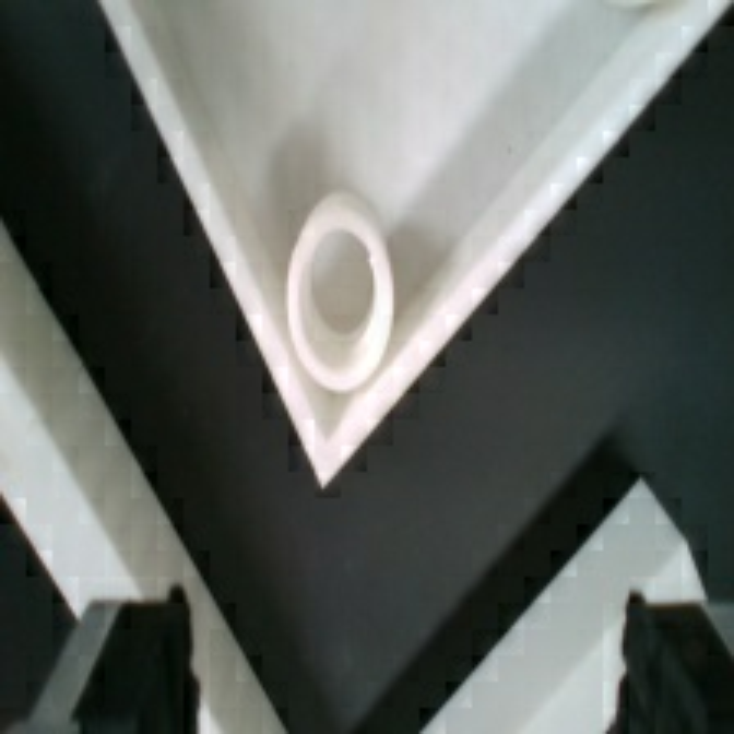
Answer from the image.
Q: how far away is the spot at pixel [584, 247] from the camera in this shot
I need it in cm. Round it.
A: It's about 18cm away.
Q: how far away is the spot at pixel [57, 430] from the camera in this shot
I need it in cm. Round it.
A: Close to 16cm.
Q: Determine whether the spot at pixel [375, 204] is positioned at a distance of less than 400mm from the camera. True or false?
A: True
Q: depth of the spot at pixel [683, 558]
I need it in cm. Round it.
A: 18cm or so.
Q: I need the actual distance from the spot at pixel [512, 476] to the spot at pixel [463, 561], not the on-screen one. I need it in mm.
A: Close to 27mm.
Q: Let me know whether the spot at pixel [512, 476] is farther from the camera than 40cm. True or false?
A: False
